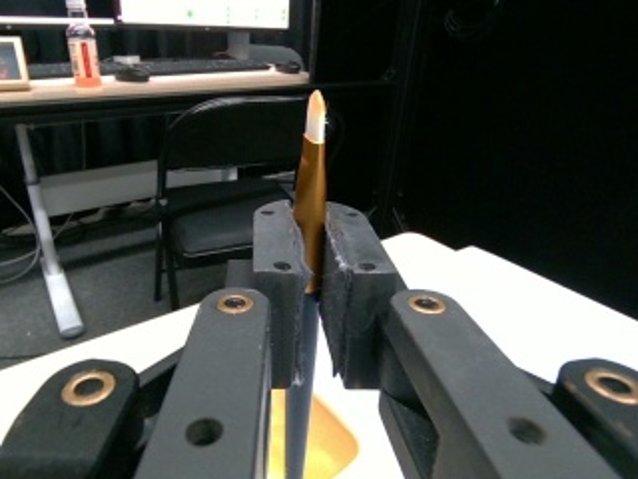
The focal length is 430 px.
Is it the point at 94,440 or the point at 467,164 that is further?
the point at 467,164

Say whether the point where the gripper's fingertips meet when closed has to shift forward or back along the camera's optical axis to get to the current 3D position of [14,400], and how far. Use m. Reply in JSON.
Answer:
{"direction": "forward", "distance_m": 0.234}

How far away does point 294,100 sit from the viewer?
3.006ft

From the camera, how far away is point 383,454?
1.055ft

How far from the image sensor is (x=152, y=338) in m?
0.431

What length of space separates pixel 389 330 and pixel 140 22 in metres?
1.459

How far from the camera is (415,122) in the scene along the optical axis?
4.629ft

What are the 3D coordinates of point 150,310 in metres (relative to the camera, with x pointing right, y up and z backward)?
(-0.583, -0.245, -1.443)

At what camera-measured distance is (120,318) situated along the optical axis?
1.385m

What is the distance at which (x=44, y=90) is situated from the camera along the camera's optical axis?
0.948 meters

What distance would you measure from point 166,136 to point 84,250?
1148 millimetres

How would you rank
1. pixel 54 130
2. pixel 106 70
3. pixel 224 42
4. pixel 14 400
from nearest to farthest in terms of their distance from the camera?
1. pixel 14 400
2. pixel 106 70
3. pixel 54 130
4. pixel 224 42

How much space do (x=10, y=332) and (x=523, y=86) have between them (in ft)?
5.393

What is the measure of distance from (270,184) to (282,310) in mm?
1323

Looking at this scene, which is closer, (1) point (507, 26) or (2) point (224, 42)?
(1) point (507, 26)

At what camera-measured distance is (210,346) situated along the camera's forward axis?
0.202ft

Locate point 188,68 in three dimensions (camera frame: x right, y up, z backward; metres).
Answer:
(-0.409, 0.532, -1.313)

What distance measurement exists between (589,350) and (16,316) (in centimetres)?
157.5

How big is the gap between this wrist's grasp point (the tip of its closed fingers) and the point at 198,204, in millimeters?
1121

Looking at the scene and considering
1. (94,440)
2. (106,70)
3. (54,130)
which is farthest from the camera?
(54,130)

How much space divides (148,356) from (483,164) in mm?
1095

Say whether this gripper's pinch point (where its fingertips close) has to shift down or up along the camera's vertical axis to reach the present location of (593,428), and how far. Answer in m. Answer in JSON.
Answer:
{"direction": "down", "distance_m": 0.021}

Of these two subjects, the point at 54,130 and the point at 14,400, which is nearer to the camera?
the point at 14,400

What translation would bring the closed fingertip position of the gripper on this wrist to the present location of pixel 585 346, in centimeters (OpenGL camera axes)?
(26.5, -10.5, -34.5)

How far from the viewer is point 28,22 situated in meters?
1.101

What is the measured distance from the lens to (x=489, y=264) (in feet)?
1.936

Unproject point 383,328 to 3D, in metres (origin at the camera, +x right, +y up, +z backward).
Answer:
(0.011, -0.016, -0.079)
